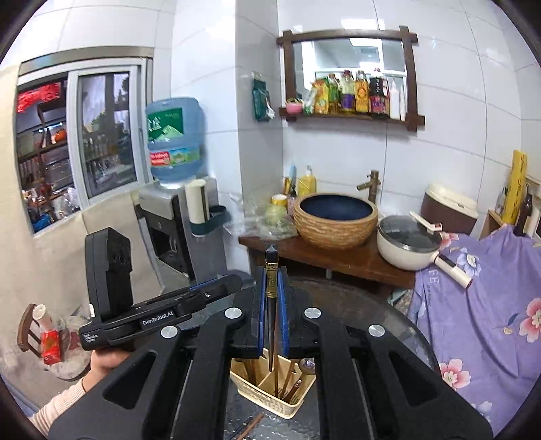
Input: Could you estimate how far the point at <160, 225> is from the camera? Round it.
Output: 92 cm, roughly.
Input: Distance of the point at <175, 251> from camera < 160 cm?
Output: yes
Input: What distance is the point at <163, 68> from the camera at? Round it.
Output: Estimated at 86 cm.
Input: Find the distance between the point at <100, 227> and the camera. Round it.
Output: The depth is 78 cm.
